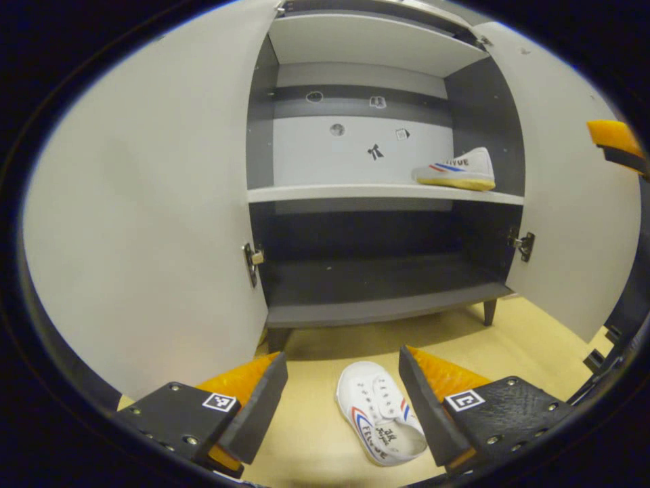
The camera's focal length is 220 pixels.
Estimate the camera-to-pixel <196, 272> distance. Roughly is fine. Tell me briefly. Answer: That's 16 cm.
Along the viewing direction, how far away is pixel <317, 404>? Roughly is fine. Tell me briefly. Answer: I'd say 26 cm.
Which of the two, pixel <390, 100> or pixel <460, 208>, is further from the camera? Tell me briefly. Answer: My answer is pixel <460, 208>.
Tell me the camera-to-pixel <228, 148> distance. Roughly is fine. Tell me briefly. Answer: 21 cm.
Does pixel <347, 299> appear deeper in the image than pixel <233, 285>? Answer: Yep
